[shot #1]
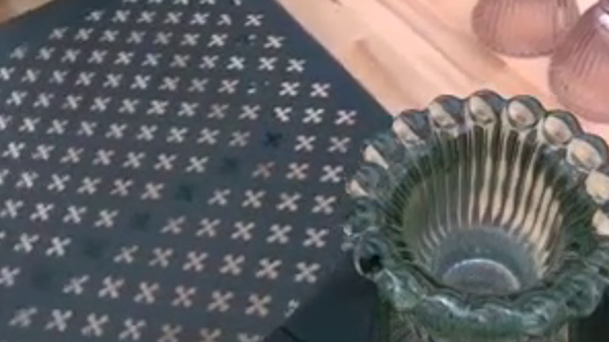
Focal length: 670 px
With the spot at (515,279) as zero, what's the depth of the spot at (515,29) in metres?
0.299
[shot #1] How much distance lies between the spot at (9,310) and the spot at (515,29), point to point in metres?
0.316
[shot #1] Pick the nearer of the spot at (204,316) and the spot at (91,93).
spot at (204,316)
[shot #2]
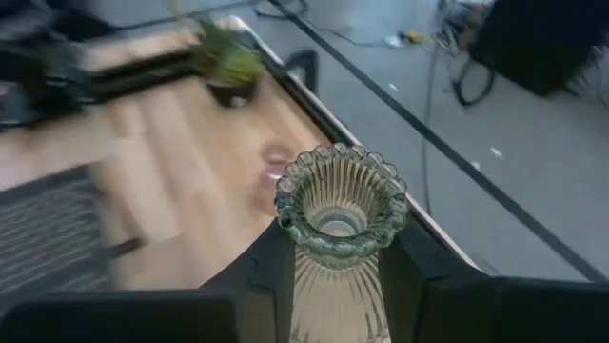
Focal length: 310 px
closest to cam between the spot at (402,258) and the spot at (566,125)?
spot at (402,258)
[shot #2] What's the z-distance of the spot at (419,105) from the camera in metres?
1.913
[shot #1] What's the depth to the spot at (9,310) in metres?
0.208
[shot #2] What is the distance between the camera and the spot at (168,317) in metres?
0.036
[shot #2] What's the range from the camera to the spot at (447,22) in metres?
2.581
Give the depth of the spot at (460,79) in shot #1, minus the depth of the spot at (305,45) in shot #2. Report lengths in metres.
-1.898
